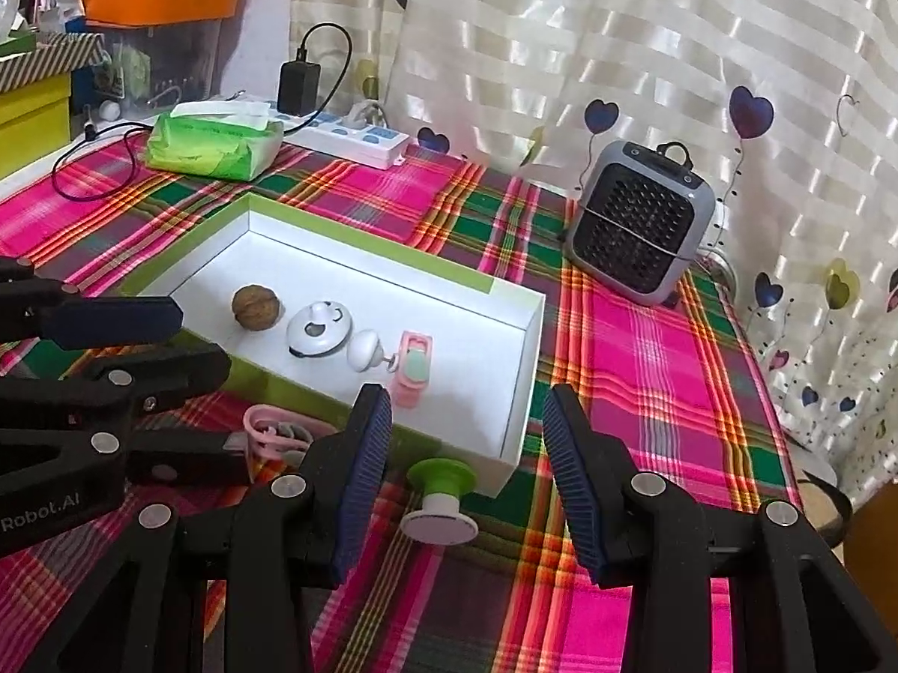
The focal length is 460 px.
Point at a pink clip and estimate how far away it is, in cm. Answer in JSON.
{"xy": [413, 361], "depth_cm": 25.6}
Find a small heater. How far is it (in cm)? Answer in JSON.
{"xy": [646, 209], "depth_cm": 37.9}
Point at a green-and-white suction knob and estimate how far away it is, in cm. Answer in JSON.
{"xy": [438, 524], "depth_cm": 17.7}
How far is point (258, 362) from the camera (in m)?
0.250
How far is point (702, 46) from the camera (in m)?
0.443
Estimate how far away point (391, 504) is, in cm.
20.4
